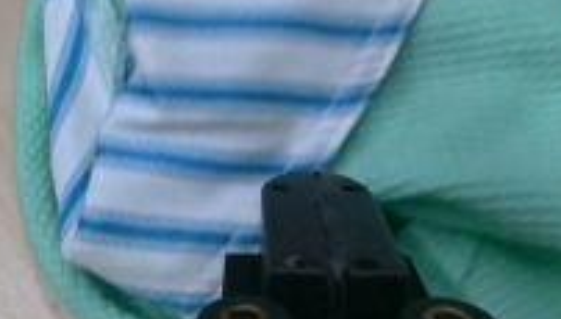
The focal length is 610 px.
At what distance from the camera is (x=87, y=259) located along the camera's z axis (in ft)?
0.334

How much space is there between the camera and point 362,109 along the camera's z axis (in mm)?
115

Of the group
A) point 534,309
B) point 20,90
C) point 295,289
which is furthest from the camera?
point 20,90

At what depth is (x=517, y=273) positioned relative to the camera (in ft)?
0.319

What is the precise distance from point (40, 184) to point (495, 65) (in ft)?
0.353

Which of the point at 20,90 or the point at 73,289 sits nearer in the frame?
the point at 73,289

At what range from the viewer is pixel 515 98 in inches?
5.16

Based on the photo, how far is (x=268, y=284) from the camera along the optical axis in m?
0.073

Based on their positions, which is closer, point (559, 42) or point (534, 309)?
point (534, 309)

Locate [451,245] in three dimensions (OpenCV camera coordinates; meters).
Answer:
(0.028, 0.014, 0.101)

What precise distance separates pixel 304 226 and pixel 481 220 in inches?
1.30

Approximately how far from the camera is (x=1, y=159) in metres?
0.148

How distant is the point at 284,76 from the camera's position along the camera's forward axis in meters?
0.123

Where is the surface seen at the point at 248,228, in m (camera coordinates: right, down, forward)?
(-0.006, 0.012, 0.103)

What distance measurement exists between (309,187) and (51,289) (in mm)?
71

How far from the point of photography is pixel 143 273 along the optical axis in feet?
0.329

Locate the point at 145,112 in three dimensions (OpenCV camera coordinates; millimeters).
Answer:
(-28, -10, 126)

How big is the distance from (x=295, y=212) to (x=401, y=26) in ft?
0.215

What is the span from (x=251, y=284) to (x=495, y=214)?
0.139 ft

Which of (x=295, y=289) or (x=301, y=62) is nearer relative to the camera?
(x=295, y=289)

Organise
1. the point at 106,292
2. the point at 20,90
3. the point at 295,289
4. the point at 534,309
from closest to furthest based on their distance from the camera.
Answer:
the point at 295,289
the point at 534,309
the point at 106,292
the point at 20,90

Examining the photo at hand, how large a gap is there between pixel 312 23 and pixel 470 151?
47mm

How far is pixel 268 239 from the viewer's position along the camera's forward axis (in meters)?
0.079
